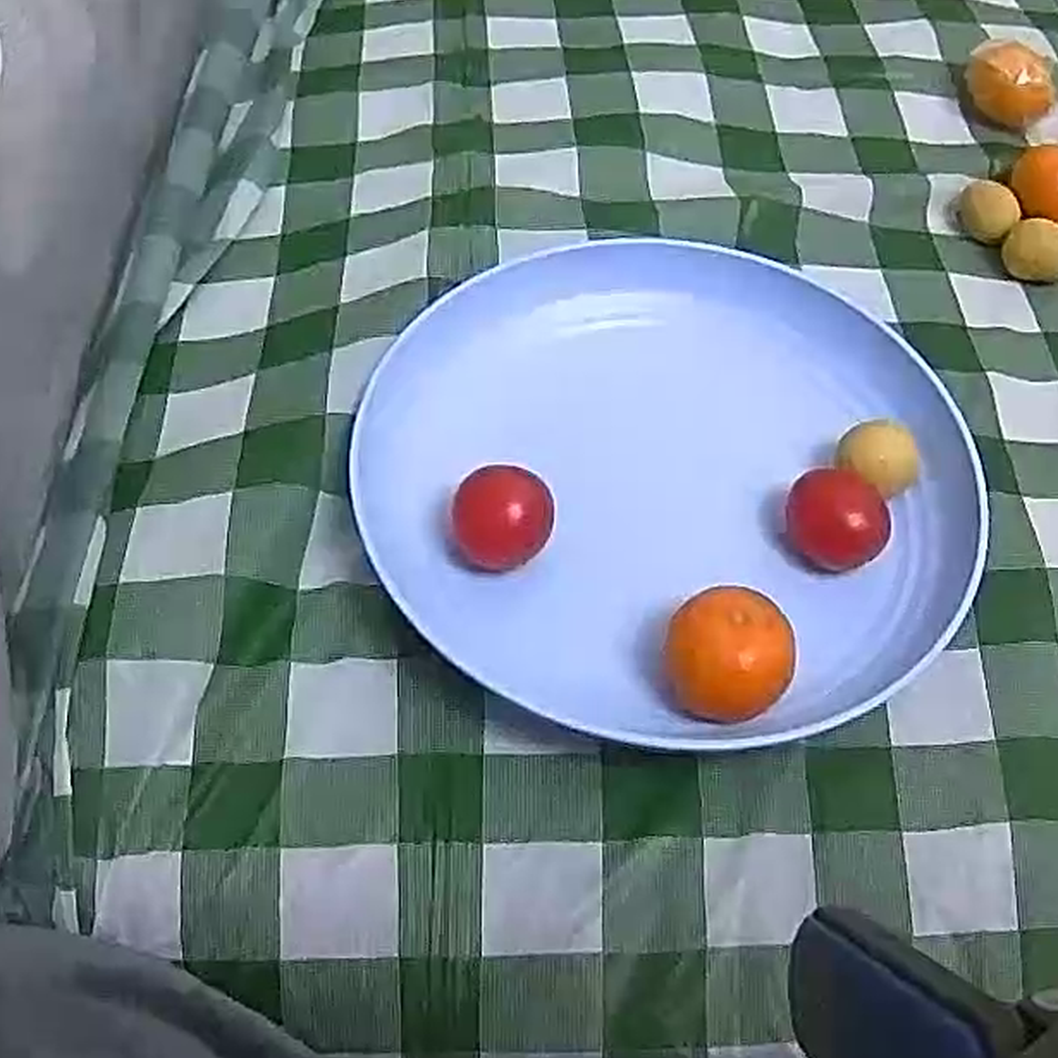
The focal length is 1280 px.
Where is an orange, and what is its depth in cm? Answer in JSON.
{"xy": [728, 642], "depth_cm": 33.7}
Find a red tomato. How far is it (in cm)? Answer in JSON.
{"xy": [499, 518], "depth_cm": 37.1}
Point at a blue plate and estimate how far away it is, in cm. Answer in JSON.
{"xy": [661, 386], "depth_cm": 41.6}
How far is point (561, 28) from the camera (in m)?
0.54
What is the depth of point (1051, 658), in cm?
35.5
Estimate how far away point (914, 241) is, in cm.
46.4
